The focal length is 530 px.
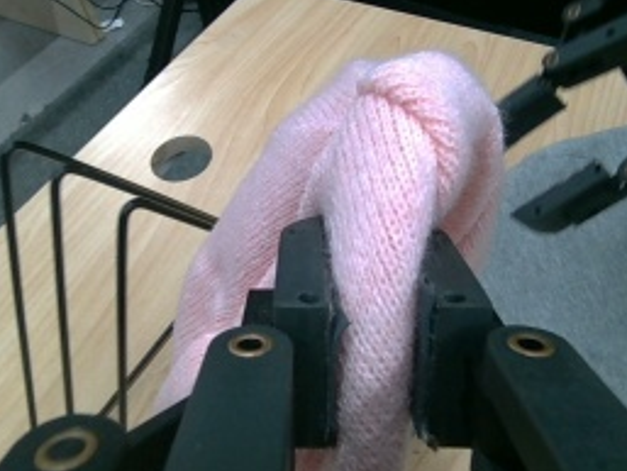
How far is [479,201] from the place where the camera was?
0.424ft

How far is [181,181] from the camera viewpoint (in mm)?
404

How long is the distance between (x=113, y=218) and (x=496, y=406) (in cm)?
36.3

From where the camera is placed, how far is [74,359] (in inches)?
12.72

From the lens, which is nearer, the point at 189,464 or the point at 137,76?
the point at 189,464

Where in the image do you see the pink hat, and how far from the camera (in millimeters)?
(374, 242), 91 millimeters

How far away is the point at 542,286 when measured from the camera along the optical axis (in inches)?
12.73

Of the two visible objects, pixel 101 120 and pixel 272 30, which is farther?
pixel 101 120

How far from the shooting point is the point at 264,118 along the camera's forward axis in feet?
1.432

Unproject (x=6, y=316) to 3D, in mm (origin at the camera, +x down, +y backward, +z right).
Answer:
(53, -344, -204)

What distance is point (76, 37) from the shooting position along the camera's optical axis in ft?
5.034

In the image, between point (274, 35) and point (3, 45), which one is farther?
point (3, 45)

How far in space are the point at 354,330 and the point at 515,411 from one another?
1.19 inches

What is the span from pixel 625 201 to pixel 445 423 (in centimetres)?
33.8

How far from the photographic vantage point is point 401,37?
0.486 m

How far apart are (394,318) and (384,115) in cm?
3.7

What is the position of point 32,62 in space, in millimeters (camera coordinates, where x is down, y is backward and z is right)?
(-499, -1491, -808)

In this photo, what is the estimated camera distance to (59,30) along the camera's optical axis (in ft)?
5.072
